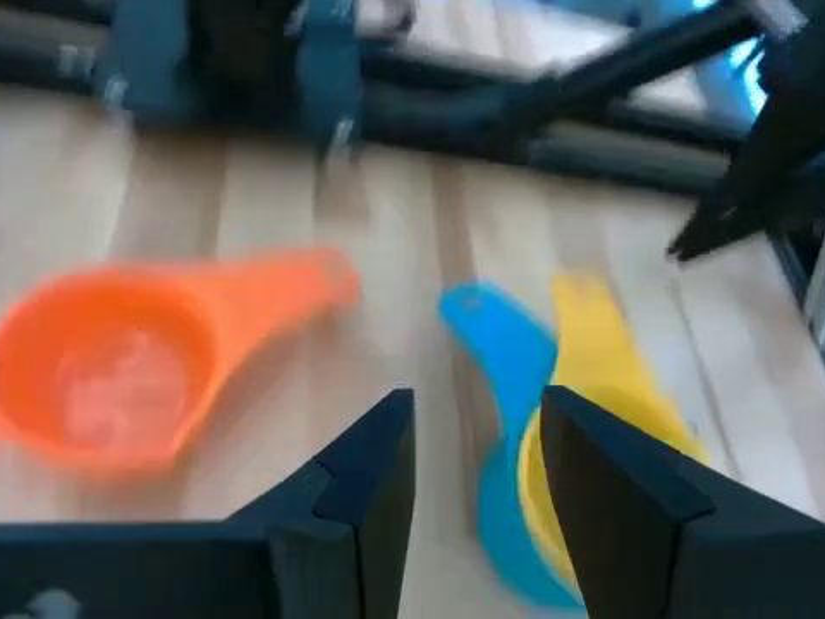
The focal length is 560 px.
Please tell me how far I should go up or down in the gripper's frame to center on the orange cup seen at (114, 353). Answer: down by 3.3 centimeters
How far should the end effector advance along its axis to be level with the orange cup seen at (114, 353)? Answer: approx. 10.2 centimeters
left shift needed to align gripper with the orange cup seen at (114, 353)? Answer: yes
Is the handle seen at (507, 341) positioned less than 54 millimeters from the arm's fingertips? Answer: no
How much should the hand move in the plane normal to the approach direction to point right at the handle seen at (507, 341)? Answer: right by 2.2 centimeters; down by 3.0 centimeters
